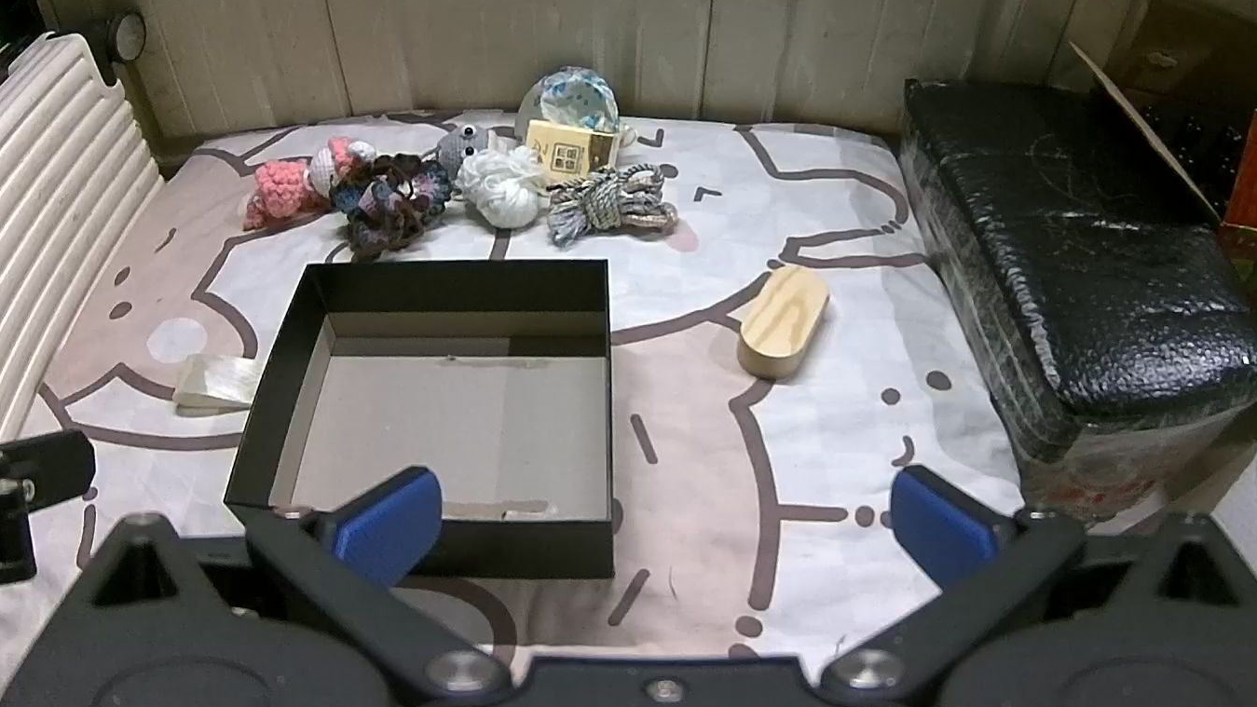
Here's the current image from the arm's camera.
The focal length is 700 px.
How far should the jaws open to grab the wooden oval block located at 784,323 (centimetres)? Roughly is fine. 5 cm
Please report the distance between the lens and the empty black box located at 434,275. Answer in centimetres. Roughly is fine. 41 cm
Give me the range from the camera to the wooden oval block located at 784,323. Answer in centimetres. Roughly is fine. 45 cm
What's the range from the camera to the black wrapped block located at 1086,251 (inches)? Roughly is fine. 17 in
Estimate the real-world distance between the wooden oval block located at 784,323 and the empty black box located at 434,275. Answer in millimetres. 225 mm
